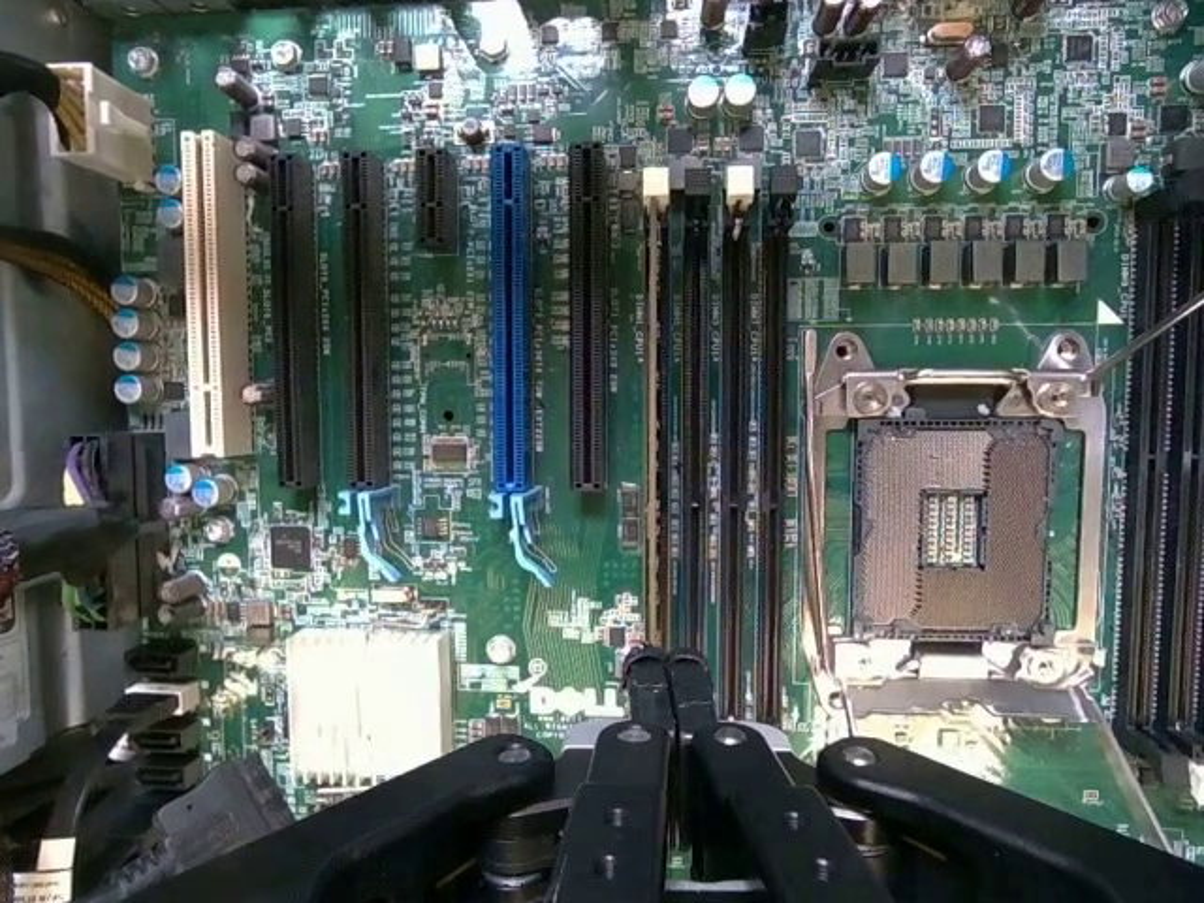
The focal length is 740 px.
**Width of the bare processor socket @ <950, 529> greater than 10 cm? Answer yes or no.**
No.

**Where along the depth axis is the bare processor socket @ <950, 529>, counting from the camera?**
19.5 cm.

